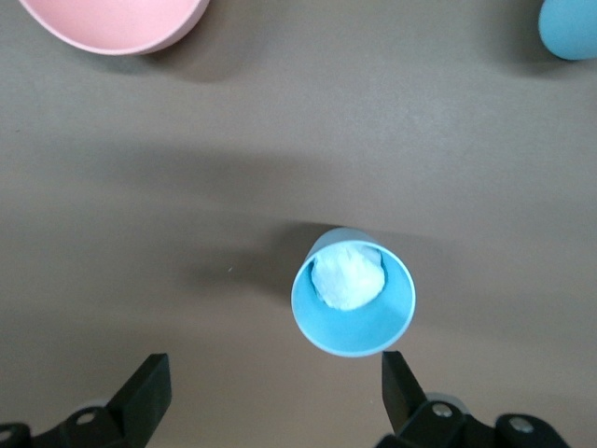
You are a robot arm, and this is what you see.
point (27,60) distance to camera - 11.0 inches
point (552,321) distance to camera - 11.9 inches
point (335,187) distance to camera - 11.3 inches
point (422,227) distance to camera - 11.4 inches
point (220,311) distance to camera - 12.5 inches
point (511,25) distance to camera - 10.0 inches
